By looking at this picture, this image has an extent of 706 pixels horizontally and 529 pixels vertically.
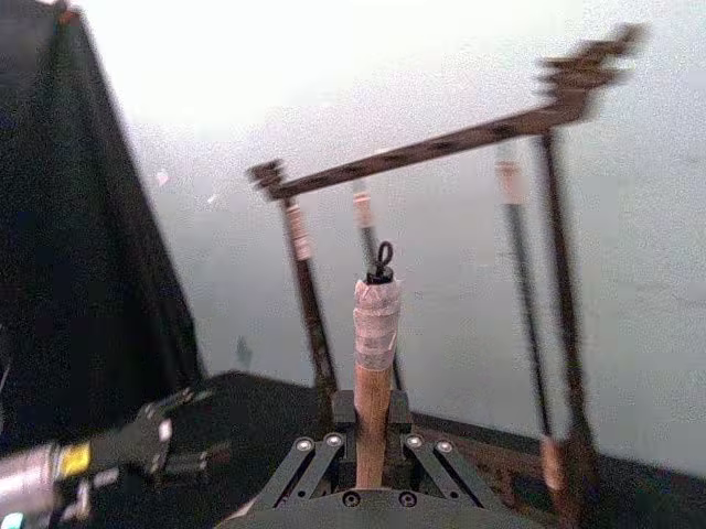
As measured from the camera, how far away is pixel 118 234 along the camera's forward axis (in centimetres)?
99.0

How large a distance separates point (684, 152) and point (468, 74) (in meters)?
0.205

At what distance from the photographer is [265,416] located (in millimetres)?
703

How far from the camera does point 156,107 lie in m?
0.884

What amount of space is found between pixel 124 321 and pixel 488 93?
91.1 centimetres

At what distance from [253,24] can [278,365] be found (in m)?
0.587

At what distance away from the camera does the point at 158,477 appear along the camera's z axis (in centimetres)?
39.2

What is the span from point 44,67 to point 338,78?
0.753 meters

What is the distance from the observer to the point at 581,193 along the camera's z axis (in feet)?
1.312

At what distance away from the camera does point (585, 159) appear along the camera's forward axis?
39.1 cm

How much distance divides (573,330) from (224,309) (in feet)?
2.547

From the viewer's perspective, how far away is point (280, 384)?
822 mm

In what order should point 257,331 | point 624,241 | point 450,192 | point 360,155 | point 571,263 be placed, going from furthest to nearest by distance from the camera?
1. point 257,331
2. point 360,155
3. point 450,192
4. point 624,241
5. point 571,263

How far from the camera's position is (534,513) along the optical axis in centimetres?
31.7

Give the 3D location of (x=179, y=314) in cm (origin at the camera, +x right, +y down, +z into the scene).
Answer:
(-40.6, 11.8, 102.8)

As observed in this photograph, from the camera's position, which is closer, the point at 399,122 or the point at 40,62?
the point at 399,122

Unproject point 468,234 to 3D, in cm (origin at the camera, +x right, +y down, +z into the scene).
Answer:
(13.3, -3.5, 49.0)

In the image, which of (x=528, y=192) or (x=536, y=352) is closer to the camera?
(x=536, y=352)

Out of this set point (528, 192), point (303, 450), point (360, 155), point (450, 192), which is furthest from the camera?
point (360, 155)

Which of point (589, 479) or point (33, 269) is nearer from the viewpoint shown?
point (589, 479)

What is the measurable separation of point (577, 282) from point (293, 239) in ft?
0.917

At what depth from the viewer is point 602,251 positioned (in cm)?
40.2

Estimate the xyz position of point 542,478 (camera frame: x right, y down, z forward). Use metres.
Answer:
(0.133, 0.149, 0.299)
